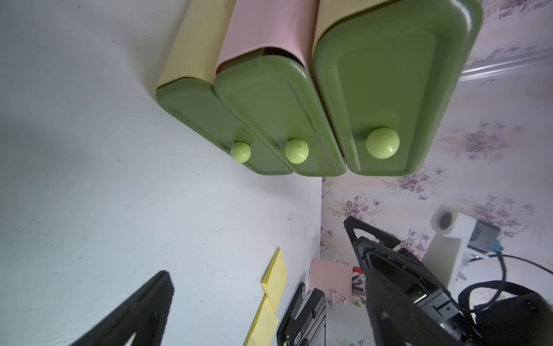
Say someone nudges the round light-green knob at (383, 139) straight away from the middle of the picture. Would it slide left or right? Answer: Right.
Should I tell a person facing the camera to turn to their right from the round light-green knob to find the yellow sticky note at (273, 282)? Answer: Yes.
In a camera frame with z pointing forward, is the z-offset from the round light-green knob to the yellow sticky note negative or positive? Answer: Positive.
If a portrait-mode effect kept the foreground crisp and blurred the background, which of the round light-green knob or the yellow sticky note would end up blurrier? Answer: The yellow sticky note.
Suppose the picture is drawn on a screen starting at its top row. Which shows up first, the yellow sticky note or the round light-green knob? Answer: The round light-green knob.
